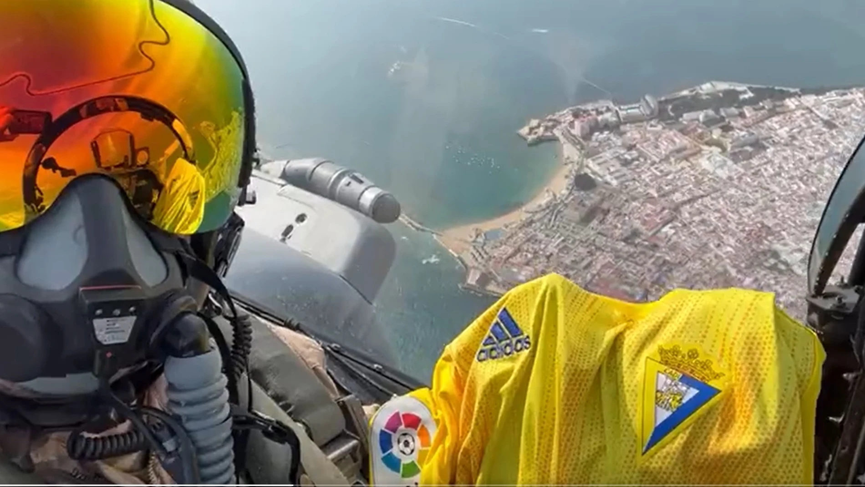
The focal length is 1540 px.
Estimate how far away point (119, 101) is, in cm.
142.5
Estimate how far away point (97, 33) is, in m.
1.421
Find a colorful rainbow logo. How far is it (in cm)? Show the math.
Pixel: (404, 444)
Edge pixels: (403, 412), (405, 478)
Size in pixels = sqrt((405 - 403)^2 + (478 - 412)^2) = 66 px
Physical size: about 5.4 cm
Distance from the camera = focal length * physical size / size in pixels = 1540 * 5.4 / 66 = 126.0 cm
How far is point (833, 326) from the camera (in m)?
1.398
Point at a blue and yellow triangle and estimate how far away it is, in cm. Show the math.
Pixel: (669, 404)
Edge pixels: (641, 455), (686, 374)
Size in pixels = sqrt((686 - 641)^2 + (455 - 374)^2) = 93 px
Physical size: about 7.2 cm
Distance from the camera = focal length * physical size / size in pixels = 1540 * 7.2 / 93 = 119.2 cm
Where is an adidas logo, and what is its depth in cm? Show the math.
Pixel: (502, 339)
Edge pixels: (477, 361), (519, 325)
Size in pixels = sqrt((519 - 477)^2 + (361 - 325)^2) = 55 px
Physical size: about 4.5 cm
Distance from the camera = focal length * physical size / size in pixels = 1540 * 4.5 / 55 = 126.0 cm
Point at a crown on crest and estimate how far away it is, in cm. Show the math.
Pixel: (689, 363)
Edge pixels: (657, 350), (722, 376)
Size in pixels = sqrt((722 - 657)^2 + (376 - 350)^2) = 70 px
Physical size: about 5.6 cm
Distance from the camera = focal length * physical size / size in pixels = 1540 * 5.6 / 70 = 123.2 cm
